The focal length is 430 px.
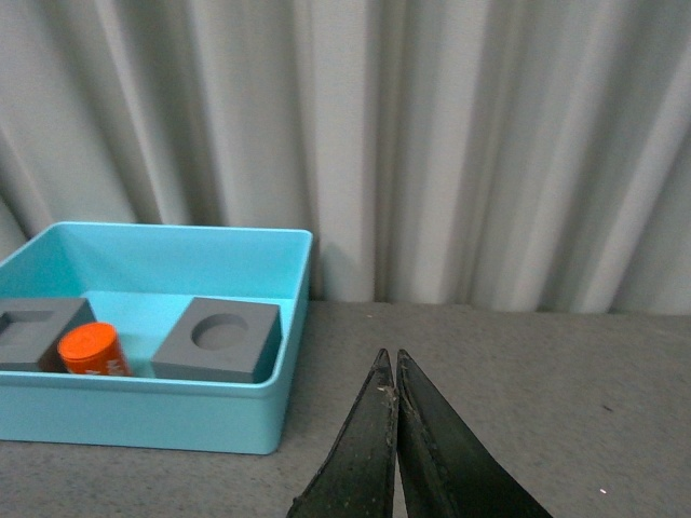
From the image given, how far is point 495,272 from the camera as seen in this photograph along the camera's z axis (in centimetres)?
57.0

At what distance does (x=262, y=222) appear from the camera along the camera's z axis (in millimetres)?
528

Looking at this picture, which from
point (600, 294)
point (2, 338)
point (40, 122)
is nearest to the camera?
point (2, 338)

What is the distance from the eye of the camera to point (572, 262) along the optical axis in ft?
1.799

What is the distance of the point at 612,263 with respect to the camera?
508 millimetres

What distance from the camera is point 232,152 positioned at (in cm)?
47.6

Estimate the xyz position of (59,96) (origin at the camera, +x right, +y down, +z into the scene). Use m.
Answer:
(-0.293, -0.172, 0.436)

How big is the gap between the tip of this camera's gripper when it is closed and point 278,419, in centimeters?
28.9

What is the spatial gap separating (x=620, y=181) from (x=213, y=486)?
512 millimetres

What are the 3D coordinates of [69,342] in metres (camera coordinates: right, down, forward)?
(-0.242, 0.069, 0.373)

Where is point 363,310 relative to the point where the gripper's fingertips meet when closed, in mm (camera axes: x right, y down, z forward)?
(14, 36, 447)

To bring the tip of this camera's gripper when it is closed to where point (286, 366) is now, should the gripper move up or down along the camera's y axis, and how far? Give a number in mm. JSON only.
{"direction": "down", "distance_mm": 66}

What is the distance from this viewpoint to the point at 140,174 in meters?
0.504

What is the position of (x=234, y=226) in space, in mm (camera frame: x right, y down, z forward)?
(-137, -47, 530)

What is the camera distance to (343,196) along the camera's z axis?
1.589ft

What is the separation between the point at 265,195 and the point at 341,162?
0.352 ft

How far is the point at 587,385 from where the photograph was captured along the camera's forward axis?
44.6 cm

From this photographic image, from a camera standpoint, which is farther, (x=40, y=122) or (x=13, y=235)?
(x=13, y=235)

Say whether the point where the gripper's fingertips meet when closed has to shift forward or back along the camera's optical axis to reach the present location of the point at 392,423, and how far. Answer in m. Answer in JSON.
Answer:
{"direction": "back", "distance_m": 0.025}

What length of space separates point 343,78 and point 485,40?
136 mm

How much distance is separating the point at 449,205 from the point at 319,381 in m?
0.241

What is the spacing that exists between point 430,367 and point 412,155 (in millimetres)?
236

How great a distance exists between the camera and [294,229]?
511mm

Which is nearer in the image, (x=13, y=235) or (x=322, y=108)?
(x=322, y=108)

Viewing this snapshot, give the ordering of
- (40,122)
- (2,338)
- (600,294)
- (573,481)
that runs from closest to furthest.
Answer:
(573,481) → (2,338) → (40,122) → (600,294)

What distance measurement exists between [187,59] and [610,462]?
1.854ft

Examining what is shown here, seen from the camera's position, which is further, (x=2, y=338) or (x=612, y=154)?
(x=612, y=154)
